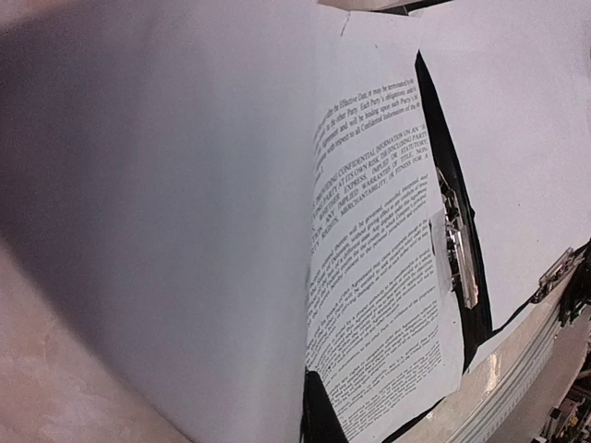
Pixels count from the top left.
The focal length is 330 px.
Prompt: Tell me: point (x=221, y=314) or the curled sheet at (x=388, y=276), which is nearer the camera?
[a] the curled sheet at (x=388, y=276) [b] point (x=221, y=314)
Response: [b]

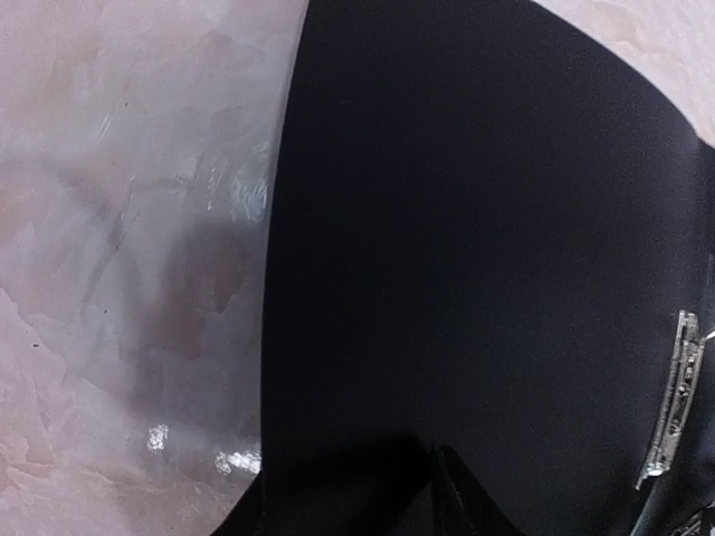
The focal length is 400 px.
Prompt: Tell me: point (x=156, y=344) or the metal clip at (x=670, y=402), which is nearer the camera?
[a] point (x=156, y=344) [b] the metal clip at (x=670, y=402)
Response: [a]

